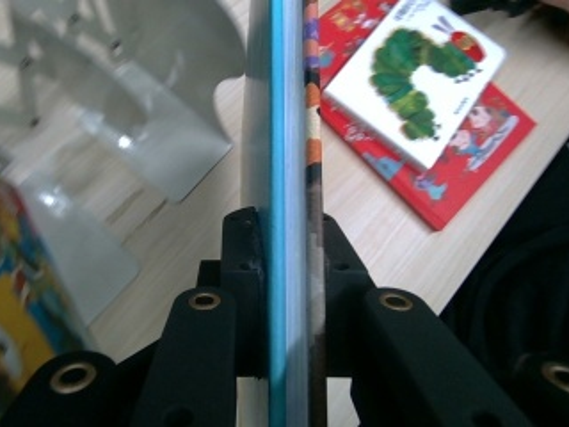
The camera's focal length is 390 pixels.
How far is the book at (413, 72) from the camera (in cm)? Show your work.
Physical span: about 12.6 cm
Edge pixels: (369, 37), (465, 113)
Span in the image = sqrt((465 - 369)^2 + (113 - 37)^2) = 122 px
Distance = focal length * physical span / span in the image = 390 * 12.6 / 122 = 40.3 cm
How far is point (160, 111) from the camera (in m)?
0.385
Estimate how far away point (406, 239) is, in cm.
38.0
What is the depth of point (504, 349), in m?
0.413
